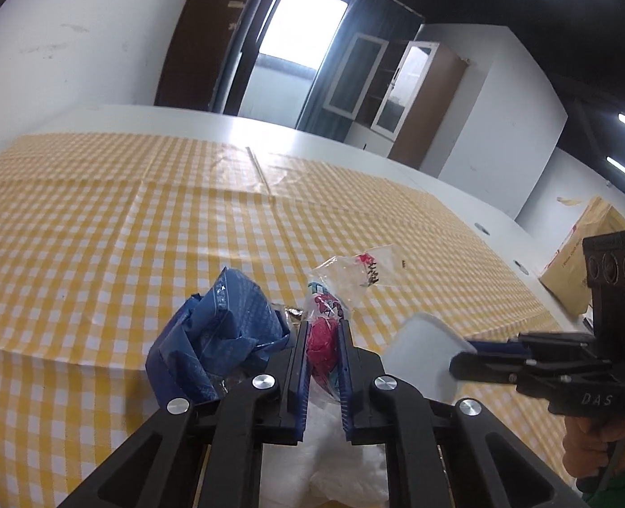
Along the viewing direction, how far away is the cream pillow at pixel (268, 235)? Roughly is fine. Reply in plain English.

No cream pillow in view, so I can't say.

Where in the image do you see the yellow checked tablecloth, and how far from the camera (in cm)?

(95, 246), 20 centimetres

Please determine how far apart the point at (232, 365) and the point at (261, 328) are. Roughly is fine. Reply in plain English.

The direct distance between the point at (232, 365) and the point at (261, 328) works out to 3 centimetres.

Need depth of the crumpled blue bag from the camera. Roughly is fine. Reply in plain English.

Relative to the camera, the crumpled blue bag sits at a depth of 13 centimetres.

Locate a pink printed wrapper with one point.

(322, 349)

